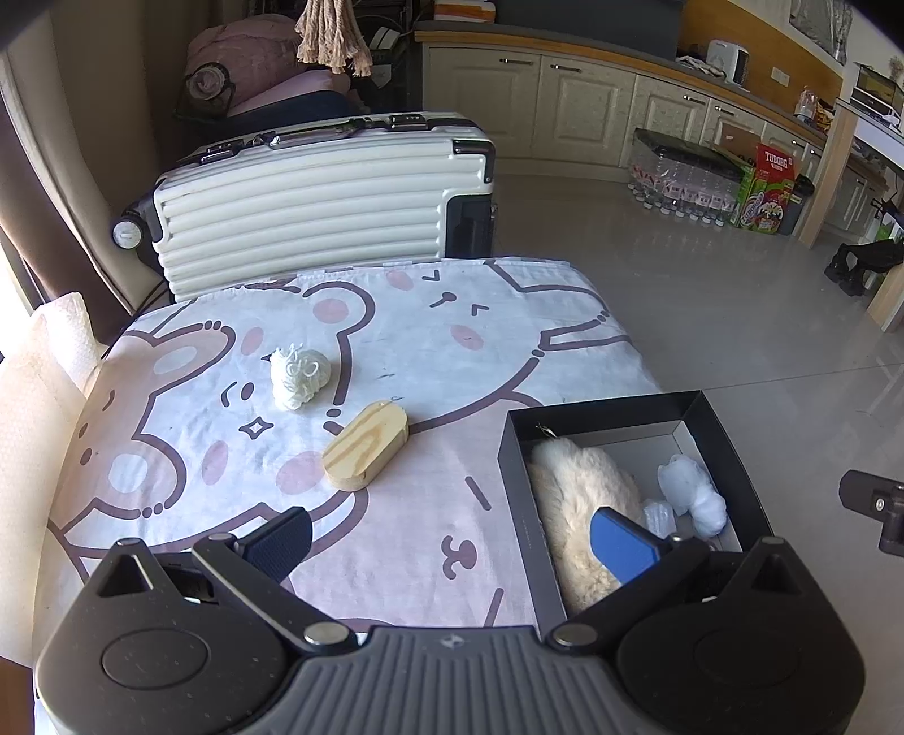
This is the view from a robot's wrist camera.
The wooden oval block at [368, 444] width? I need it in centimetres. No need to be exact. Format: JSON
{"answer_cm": 5}

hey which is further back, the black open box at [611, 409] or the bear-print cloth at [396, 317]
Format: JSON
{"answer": "bear-print cloth"}

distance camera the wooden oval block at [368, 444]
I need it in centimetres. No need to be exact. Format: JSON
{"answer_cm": 36}

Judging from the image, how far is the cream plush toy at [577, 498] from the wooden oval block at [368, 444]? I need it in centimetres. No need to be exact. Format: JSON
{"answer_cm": 18}

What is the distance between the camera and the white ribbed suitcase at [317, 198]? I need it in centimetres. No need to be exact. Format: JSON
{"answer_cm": 47}

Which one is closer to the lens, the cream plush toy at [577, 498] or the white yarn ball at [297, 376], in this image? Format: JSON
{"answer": "cream plush toy"}

